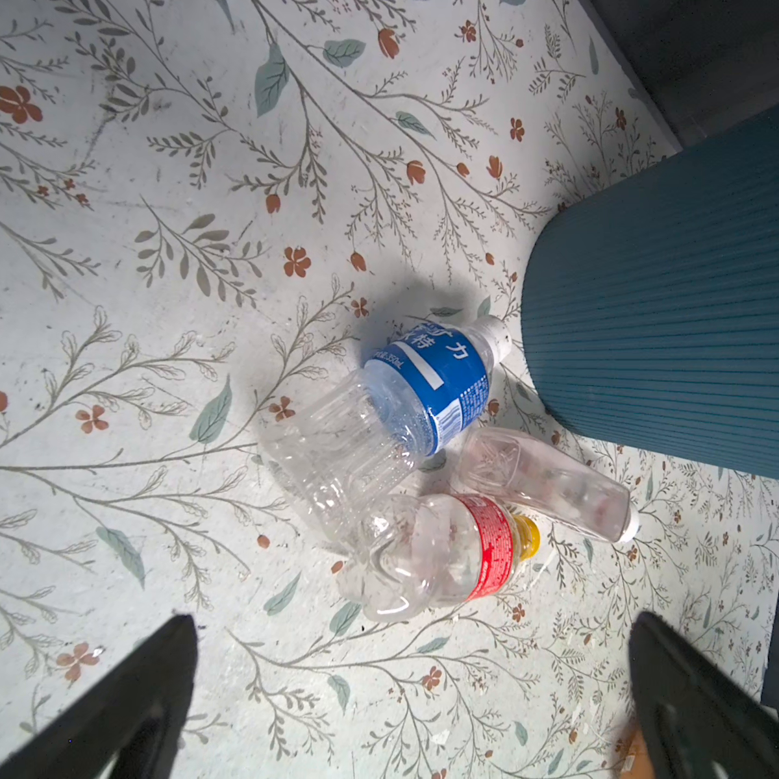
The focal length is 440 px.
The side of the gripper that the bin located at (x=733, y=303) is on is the right.
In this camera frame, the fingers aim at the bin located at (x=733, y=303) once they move up.
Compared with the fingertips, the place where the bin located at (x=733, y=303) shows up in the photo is higher.
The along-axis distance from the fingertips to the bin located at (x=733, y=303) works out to 152 mm.
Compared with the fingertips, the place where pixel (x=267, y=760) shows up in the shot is lower.
